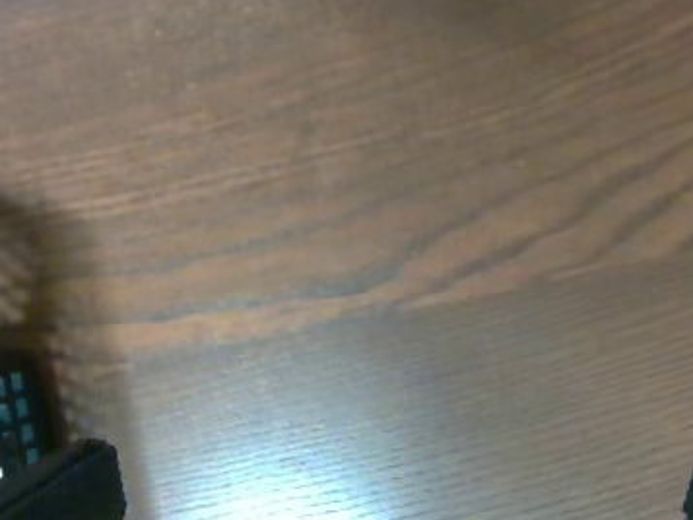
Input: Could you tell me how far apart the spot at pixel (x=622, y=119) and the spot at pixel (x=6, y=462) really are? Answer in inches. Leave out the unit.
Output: 13.0
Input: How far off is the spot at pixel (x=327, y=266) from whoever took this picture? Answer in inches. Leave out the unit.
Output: 12.6
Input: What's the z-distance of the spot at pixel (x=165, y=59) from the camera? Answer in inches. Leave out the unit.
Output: 13.0
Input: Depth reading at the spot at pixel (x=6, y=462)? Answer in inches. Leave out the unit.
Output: 11.3
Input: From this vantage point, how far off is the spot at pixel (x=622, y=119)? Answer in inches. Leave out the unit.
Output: 12.1
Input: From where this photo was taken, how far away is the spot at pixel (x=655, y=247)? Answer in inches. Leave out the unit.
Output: 12.0
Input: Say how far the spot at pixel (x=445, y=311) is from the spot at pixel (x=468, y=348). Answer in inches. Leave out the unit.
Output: 0.9
